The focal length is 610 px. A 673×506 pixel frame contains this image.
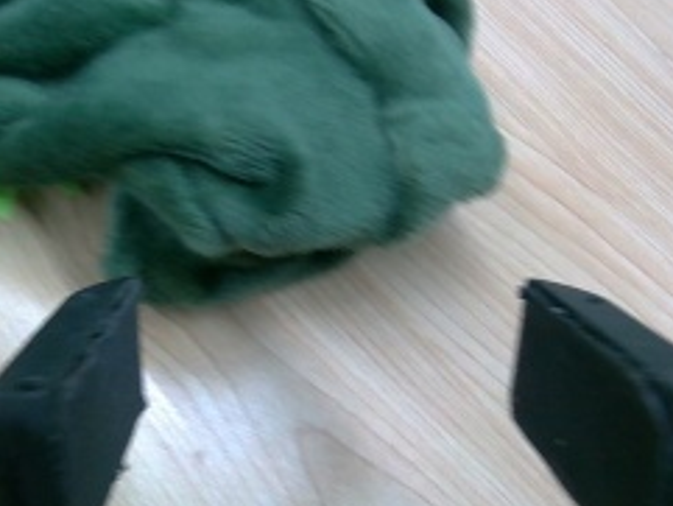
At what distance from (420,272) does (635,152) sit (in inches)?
4.04

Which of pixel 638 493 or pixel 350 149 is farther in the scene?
pixel 350 149

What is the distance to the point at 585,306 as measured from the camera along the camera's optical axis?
90mm

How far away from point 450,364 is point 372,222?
0.163 feet

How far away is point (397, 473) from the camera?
15.0cm

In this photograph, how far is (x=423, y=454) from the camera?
154 mm

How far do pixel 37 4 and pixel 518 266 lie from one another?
0.486 ft

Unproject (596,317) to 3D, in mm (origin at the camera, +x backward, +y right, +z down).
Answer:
(-87, 35, 9)

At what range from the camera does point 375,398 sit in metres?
0.158

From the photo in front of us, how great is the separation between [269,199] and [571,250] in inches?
4.30

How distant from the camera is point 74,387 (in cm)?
6.5

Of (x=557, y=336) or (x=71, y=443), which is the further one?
(x=557, y=336)

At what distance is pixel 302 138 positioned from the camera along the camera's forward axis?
0.137 m

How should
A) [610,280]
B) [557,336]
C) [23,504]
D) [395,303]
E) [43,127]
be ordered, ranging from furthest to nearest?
1. [610,280]
2. [395,303]
3. [43,127]
4. [557,336]
5. [23,504]

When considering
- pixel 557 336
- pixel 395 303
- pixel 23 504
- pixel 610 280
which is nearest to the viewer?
pixel 23 504

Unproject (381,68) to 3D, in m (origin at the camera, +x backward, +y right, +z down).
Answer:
(-0.147, 0.010, -0.043)

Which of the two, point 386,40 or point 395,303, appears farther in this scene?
point 395,303

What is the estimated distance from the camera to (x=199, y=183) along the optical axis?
13.3 centimetres

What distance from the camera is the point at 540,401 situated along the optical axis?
3.69 inches

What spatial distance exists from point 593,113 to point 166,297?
17.0 cm

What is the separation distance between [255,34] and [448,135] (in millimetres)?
51

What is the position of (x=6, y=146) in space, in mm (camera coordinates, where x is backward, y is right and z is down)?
(-133, -75, -24)

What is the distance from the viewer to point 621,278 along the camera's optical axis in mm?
199
